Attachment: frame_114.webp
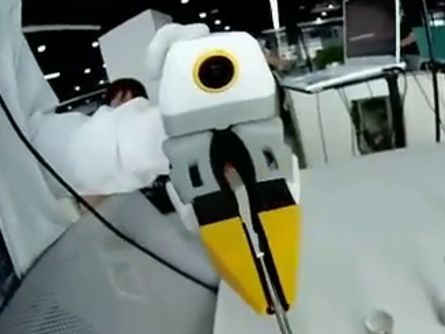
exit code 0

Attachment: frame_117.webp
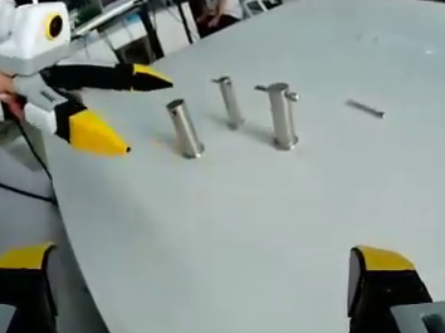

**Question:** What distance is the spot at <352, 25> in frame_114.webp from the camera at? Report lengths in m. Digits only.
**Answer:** 0.788

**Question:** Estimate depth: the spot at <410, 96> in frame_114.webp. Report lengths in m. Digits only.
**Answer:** 1.758

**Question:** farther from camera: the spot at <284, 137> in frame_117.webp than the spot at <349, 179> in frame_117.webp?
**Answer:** yep

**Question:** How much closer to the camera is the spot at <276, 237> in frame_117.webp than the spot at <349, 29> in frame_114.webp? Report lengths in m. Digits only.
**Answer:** 0.631

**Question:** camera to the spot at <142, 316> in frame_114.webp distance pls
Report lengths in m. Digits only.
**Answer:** 0.261

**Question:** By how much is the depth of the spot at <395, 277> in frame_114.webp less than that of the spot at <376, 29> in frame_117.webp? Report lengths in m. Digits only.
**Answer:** 0.230

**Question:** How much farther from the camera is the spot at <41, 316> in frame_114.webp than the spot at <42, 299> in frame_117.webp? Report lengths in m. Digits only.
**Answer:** 0.122

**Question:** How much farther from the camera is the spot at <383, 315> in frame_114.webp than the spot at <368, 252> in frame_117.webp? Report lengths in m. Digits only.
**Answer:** 0.055

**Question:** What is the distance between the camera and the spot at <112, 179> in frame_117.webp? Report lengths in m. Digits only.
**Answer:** 0.299

